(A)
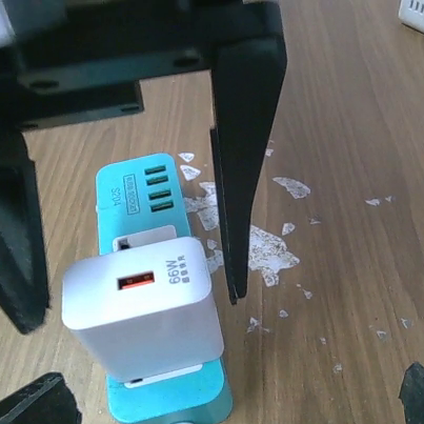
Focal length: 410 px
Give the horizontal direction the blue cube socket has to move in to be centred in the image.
right
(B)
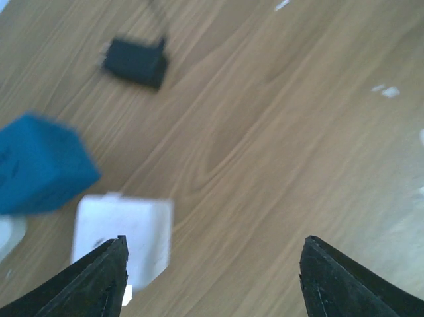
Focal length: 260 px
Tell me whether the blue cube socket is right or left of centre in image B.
left
